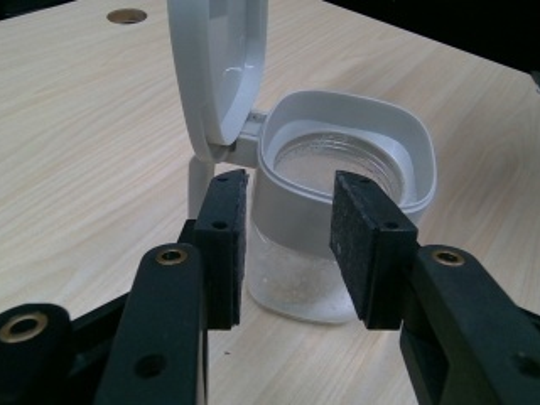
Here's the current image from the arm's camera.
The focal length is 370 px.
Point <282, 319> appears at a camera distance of 21 cm.
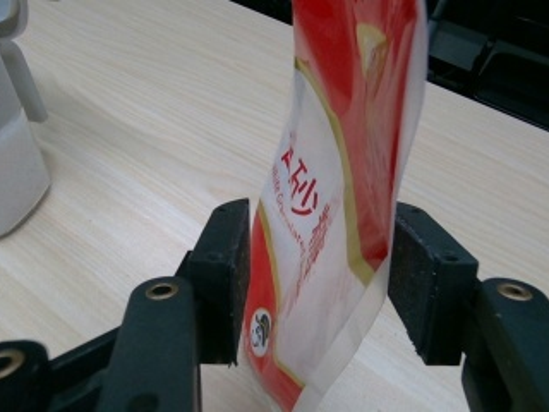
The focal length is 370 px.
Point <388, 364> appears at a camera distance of 22 cm.
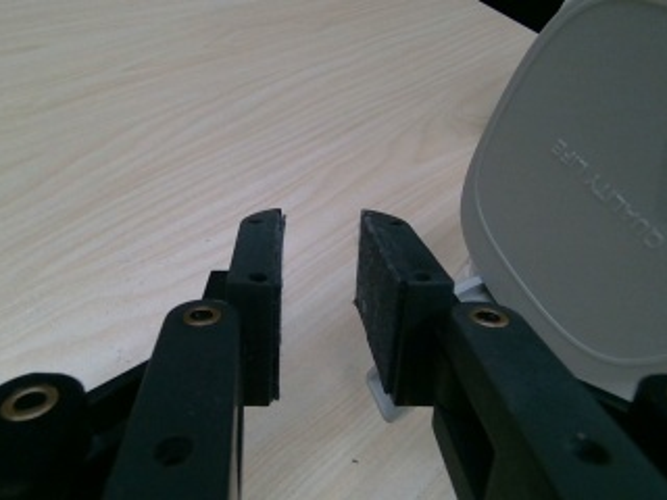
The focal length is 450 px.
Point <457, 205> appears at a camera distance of 31 cm.
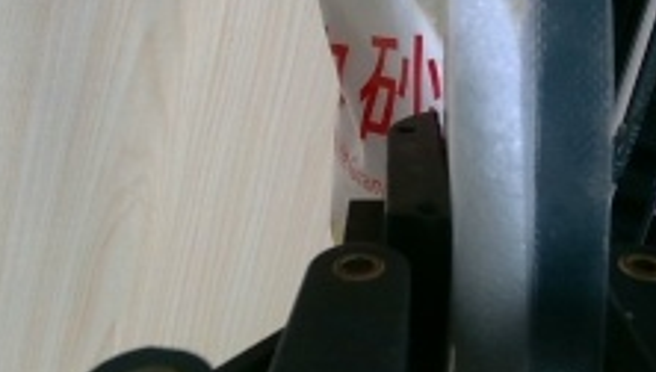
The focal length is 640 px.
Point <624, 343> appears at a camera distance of 6 cm.
